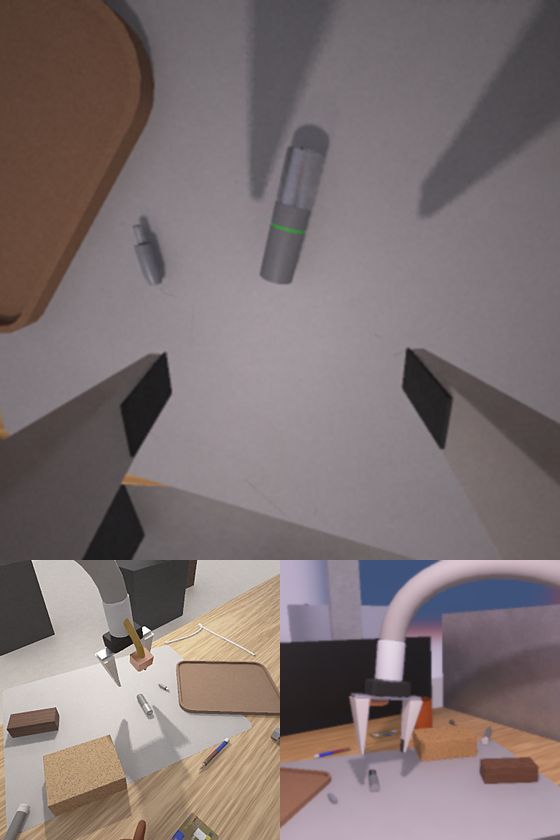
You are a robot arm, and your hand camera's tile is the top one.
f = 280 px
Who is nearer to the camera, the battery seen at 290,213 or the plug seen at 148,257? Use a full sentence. For the battery seen at 290,213 versus the plug seen at 148,257, closer to the camera is the battery.
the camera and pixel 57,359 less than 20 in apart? Yes
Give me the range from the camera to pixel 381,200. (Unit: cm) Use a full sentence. The camera sees pixel 381,200 at a depth of 14.0 cm.
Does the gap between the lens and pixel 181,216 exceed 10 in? No
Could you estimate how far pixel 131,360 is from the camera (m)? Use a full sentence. Pixel 131,360 appears at a camera distance of 0.201 m.
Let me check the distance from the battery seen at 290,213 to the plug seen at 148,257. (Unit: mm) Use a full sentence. The direct distance between the battery seen at 290,213 and the plug seen at 148,257 works out to 88 mm.
